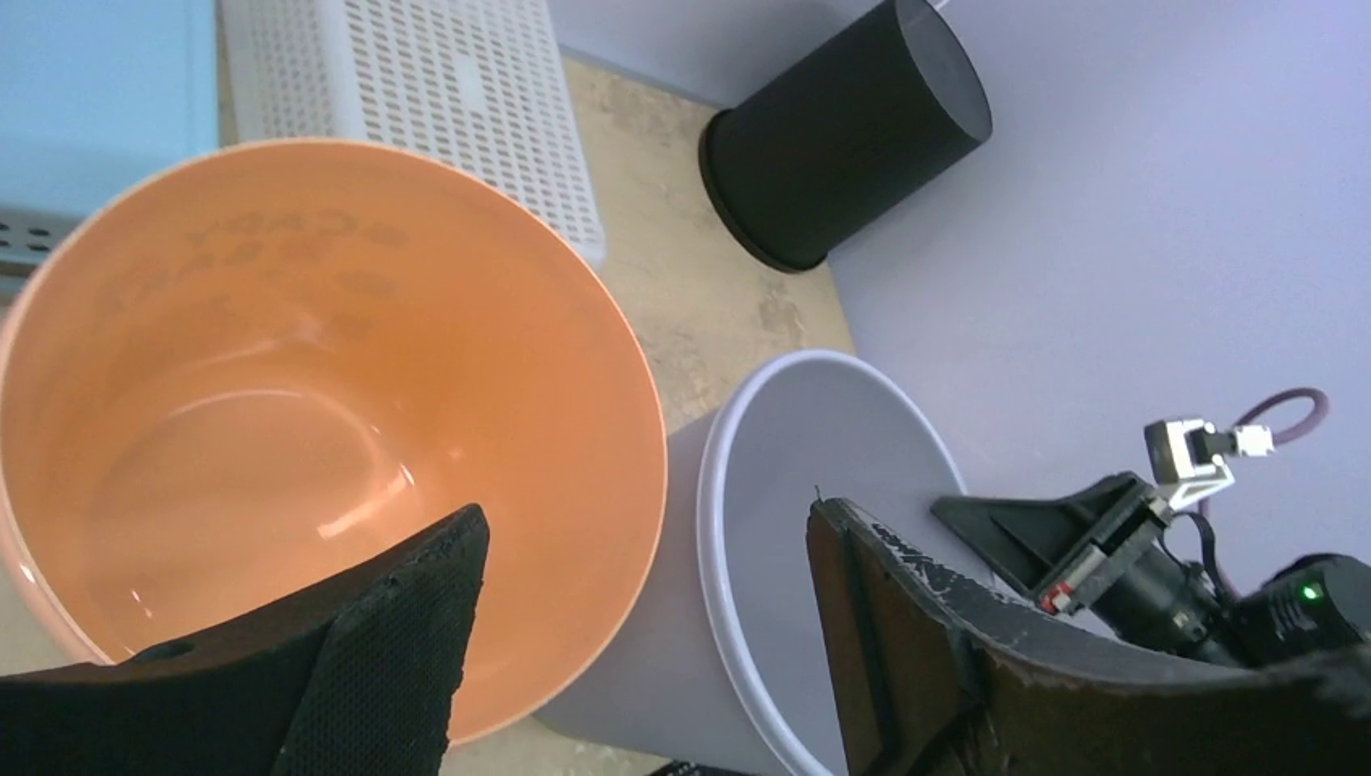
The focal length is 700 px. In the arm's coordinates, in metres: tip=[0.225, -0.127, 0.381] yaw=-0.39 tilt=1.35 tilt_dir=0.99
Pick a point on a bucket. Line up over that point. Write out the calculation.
Bucket: at (707, 691)
Spot straight below the gripper: (263, 647)
Gap right in the picture ≈ 0.147 m
Gap up in the picture ≈ -0.026 m
Picture right, in the arm's axes = (cos(yaw), sin(yaw)) = (cos(-0.39), sin(-0.39)) = (0.925, -0.380)
Picture up, in the arm's axes = (-sin(yaw), cos(yaw)) = (0.380, 0.925)
Move = gap right · picture right + gap up · picture up = 0.147 · (0.925, -0.380) + (-0.026) · (0.380, 0.925) = (0.126, -0.080) m
Target = tip + move = (0.225, -0.127) + (0.126, -0.080) = (0.351, -0.207) m
Distance to move = √(0.126² + (-0.080)²) = 0.149 m
Lined up before the move (within 0.02 m)? 0.149 ≥ 0.02, so no
